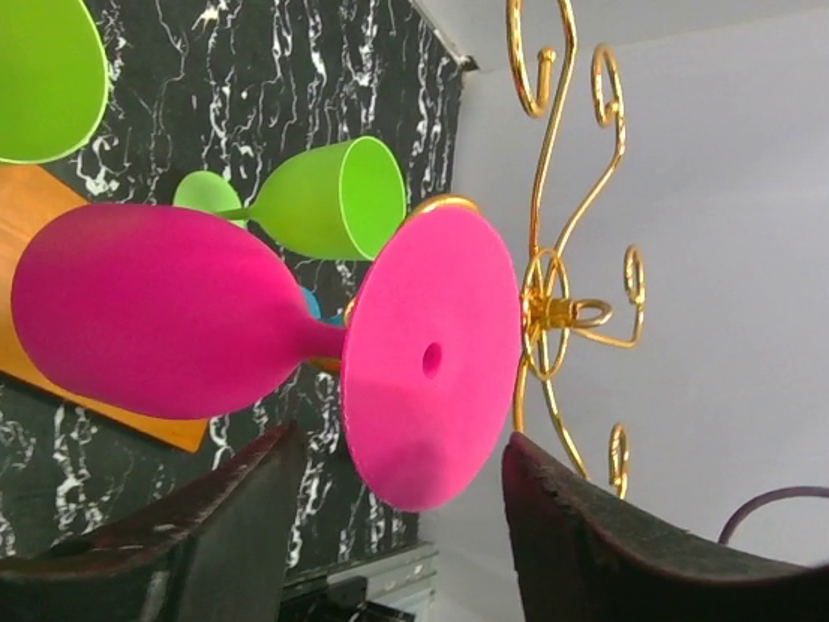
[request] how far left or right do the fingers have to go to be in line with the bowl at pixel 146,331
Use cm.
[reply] left 7.6
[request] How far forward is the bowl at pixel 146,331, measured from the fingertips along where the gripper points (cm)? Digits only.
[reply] 3.7
